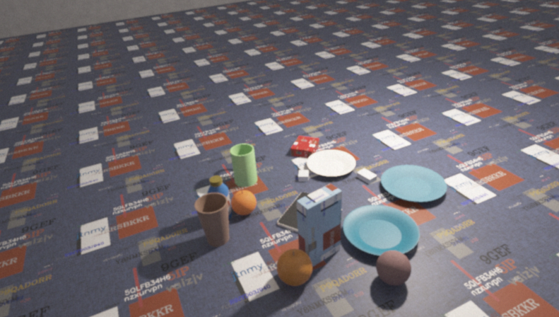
In the depth comparison of the plate seen at column 331, row 163 and the point at column 367, row 22, the closer one is the plate seen at column 331, row 163.
The distance from the camera to the point at column 374, row 234 is 86 centimetres.
The ball seen at column 393, row 267 and the point at column 407, row 240 sit about 14 centimetres from each other.
